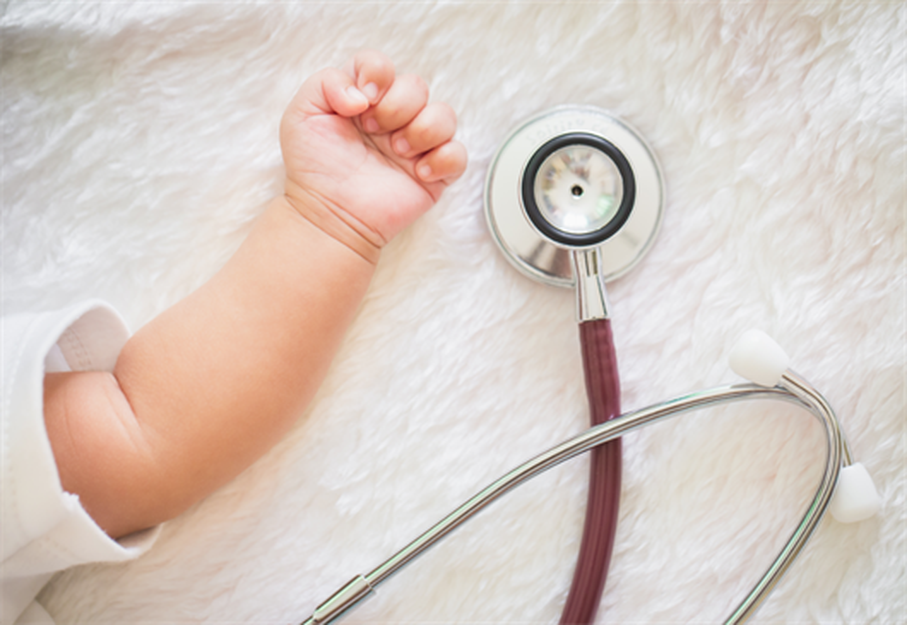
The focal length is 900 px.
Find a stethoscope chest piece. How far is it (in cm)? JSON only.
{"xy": [574, 194], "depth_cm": 21.7}
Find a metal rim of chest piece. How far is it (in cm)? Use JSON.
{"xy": [515, 211], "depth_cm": 23.0}
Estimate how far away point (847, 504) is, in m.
0.214
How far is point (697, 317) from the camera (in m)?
0.236
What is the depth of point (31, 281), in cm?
23.5
